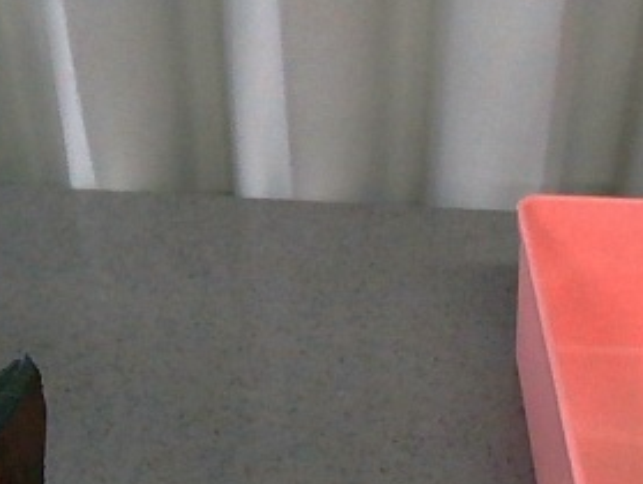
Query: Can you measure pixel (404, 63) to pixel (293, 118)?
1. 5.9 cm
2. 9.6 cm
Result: 2.
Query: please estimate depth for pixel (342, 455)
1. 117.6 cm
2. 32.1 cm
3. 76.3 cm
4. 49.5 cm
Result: 4.
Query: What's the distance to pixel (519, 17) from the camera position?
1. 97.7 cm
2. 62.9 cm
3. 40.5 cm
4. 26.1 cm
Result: 2.
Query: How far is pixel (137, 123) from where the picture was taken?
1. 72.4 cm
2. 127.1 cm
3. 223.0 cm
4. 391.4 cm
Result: 1.
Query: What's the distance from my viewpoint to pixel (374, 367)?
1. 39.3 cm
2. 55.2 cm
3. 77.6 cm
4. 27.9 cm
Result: 2.
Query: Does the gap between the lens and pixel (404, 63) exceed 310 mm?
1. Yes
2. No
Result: 1.
